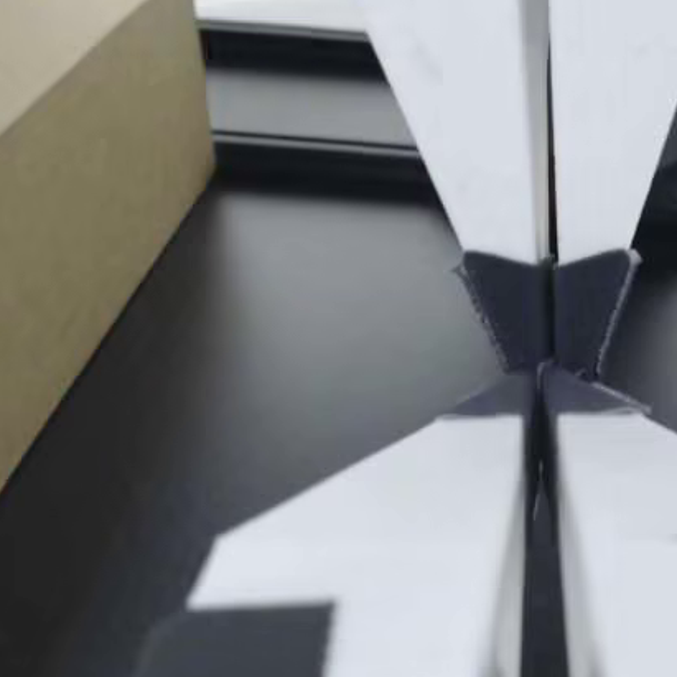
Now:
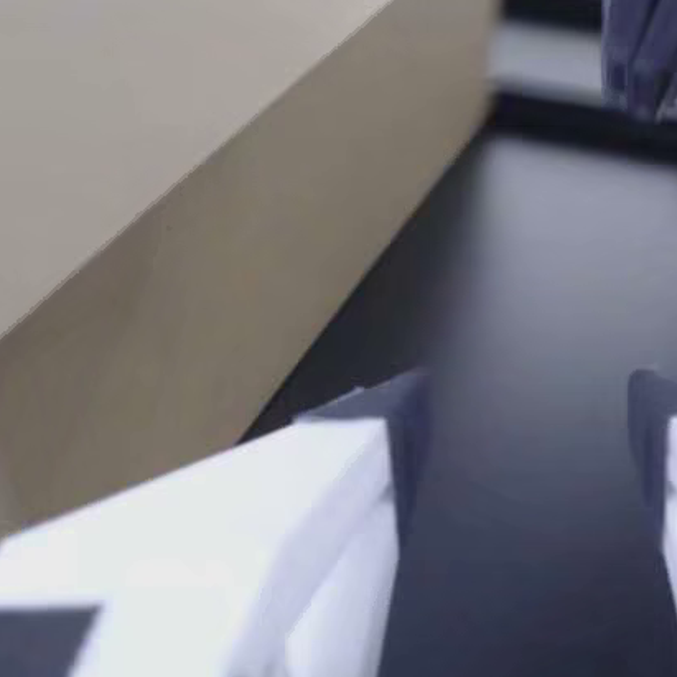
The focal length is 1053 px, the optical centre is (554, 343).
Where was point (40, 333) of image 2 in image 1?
out of view
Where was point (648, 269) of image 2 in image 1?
[398, 316]
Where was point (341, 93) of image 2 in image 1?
[27, 168]
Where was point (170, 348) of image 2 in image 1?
out of view
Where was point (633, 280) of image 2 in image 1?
[384, 330]
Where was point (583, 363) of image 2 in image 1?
[338, 425]
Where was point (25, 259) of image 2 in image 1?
out of view
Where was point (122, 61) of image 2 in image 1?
out of view
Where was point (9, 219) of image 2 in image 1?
out of view
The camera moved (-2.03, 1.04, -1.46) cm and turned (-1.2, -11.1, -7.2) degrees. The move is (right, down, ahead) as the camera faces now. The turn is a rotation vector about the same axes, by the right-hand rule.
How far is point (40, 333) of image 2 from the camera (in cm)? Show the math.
Same point in image 1: out of view, so can't triangulate
Depth: about 29.2 cm
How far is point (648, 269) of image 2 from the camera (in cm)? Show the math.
Same point in image 1: (398, 316)
Lens distortion: small
With the camera's turn undone = (398, 316) rotated by (1.2, 11.1, 7.2) degrees = (609, 288)
Parallax in x = 609 - 648 = -39 px
Pixels from centre = 609 - 554 = 55 px
Depth = (focal length * move right - pixels from centre * move ahead) / parallax = (1053 * (-2.03) - 55 * (-1.46)) / (-39) = (-2137.59 - (-80.3)) / (-39) = -2057.29 / (-39) = 52.8 cm
